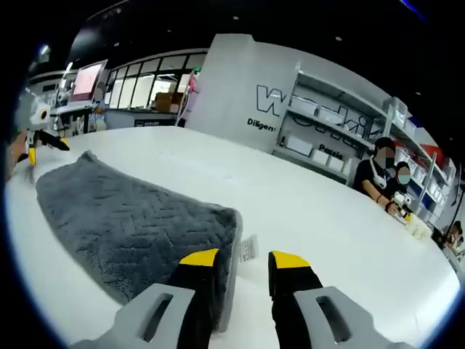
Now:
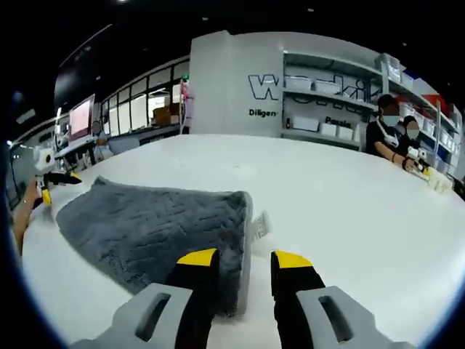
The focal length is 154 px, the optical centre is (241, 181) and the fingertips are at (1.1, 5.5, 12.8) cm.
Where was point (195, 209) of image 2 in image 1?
[183, 218]
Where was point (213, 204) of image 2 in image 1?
[203, 216]
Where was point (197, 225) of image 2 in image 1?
[185, 237]
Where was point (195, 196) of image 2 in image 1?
[185, 203]
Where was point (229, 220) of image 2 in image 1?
[216, 236]
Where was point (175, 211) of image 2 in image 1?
[163, 215]
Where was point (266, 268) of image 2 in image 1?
[248, 291]
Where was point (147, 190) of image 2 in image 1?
[136, 183]
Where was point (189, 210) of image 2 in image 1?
[178, 217]
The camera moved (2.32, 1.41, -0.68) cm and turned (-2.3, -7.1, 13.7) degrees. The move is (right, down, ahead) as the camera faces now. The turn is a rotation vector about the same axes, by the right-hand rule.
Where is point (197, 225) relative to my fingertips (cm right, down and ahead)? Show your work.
Same point in image 1: (185, 237)
Lens distortion: small
Without the rotation = (185, 237) rotated by (2.3, 7.1, -13.7) degrees = (220, 237)
Shift in x = 220 - 197 = 23 px
Pixels from centre = 220 - 241 = -21 px
Depth = (focal length · move right - pixels from centre · move ahead) / shift = (154 · 2.32 - (-21) · (-0.68)) / 23 = (357.28 - 14.28) / 23 = 343 / 23 = 14.9 cm
Right of the camera ≈ -4.5 cm
Down from the camera ≈ 4.5 cm
Offset = (right, down, depth) - fingertips = (-4.5, 4.5, 14.9) - (1.1, 5.5, 12.8) = (-5.6, -1.0, 2.1) cm
Between the fingers? no
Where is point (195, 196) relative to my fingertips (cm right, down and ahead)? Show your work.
Same point in image 1: (185, 203)
Lens distortion: small
Without the rotation = (185, 203) rotated by (2.3, 7.1, -13.7) degrees = (212, 206)
Shift in x = 212 - 195 = 17 px
Pixels from centre = 212 - 241 = -29 px
Depth = (focal length · move right - pixels from centre · move ahead) / shift = (154 · 2.32 - (-29) · (-0.68)) / 17 = (357.28 - 19.72) / 17 = 337.56 / 17 = 19.9 cm
Right of the camera ≈ -6.1 cm
Down from the camera ≈ 2.0 cm
Offset = (right, down, depth) - fingertips = (-6.1, 2.0, 19.9) - (1.1, 5.5, 12.8) = (-7.2, -3.5, 7.1) cm
Between the fingers? no
